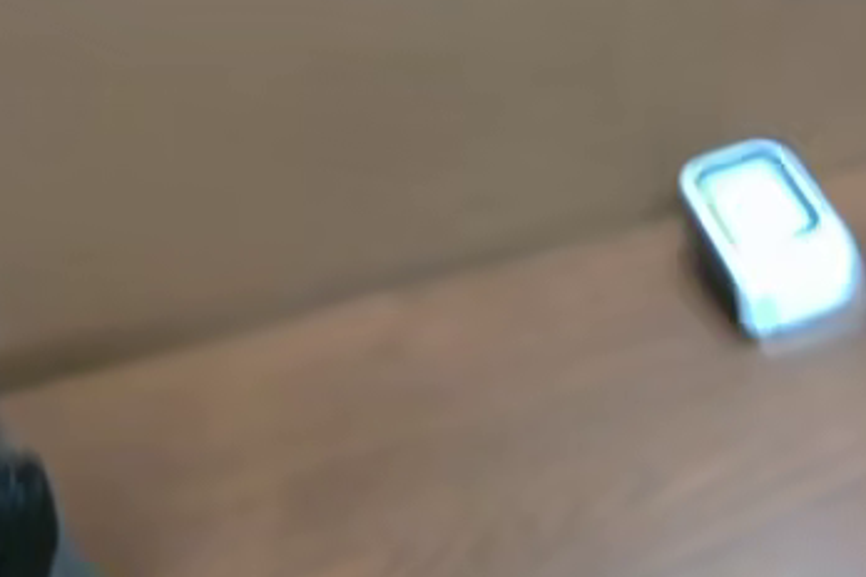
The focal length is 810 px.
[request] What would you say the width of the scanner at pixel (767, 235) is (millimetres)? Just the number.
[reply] 103
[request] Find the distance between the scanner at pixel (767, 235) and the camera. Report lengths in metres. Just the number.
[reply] 0.607
